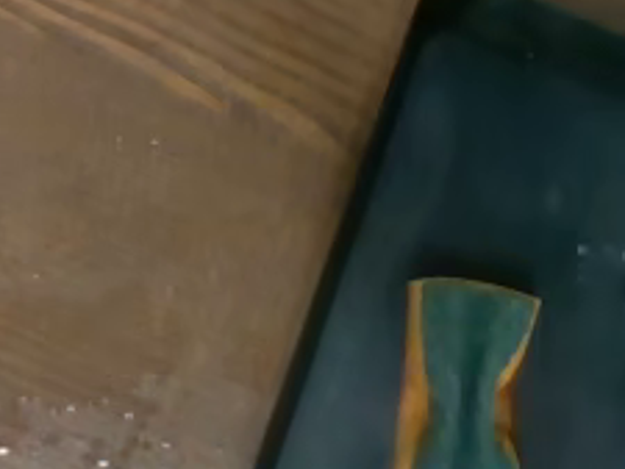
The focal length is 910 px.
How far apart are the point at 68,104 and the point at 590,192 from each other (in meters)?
0.226

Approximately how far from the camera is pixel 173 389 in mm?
380

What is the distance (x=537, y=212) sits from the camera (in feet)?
1.316

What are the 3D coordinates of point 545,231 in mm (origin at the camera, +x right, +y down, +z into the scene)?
(105, -1, 399)

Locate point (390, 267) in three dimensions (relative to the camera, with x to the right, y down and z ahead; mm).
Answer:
(34, 14, 392)

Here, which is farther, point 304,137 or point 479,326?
point 304,137

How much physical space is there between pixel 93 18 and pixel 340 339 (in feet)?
0.562

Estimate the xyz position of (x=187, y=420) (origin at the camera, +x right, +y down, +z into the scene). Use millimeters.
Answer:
(-46, 73, 378)

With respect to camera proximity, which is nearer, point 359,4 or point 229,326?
point 229,326

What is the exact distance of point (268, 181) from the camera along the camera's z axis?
1.310ft

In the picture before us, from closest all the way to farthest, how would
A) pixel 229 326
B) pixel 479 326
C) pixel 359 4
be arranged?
1. pixel 479 326
2. pixel 229 326
3. pixel 359 4

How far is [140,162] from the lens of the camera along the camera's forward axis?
399 millimetres

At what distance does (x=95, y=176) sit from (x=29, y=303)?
56 mm

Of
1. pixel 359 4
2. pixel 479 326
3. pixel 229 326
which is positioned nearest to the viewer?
pixel 479 326

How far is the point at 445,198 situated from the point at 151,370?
0.456 ft

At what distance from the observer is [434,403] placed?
353 millimetres

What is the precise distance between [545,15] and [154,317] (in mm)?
212

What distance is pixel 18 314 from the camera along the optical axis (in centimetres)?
38.4

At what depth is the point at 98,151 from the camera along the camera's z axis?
0.399 metres

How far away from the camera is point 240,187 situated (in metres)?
0.399

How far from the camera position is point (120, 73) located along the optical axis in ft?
1.335

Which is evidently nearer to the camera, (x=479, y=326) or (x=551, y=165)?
(x=479, y=326)

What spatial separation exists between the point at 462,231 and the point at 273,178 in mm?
84
